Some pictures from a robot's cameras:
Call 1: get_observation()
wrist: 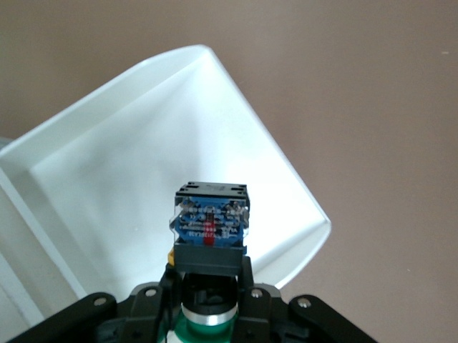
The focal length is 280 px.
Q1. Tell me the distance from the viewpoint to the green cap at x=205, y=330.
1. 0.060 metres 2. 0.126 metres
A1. 2

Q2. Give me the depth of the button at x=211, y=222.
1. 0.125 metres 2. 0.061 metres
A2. 1

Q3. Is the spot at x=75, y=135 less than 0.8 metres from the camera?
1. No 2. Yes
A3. 2

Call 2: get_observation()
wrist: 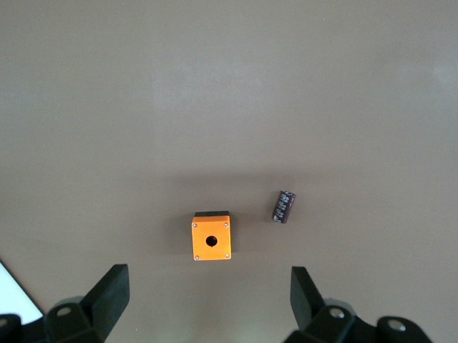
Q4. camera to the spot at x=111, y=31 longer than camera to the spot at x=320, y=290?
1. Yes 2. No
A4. 2

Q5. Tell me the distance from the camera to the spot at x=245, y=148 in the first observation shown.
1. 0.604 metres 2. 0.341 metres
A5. 2

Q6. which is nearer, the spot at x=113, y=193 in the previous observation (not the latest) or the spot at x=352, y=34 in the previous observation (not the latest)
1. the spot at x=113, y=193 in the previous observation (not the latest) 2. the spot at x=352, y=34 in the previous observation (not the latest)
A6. 1

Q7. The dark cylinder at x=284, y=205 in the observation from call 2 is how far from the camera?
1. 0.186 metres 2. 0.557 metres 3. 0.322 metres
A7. 2

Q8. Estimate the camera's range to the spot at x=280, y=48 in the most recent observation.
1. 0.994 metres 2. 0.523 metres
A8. 2

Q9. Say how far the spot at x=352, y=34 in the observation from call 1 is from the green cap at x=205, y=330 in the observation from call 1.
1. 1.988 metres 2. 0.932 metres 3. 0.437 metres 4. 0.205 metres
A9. 3

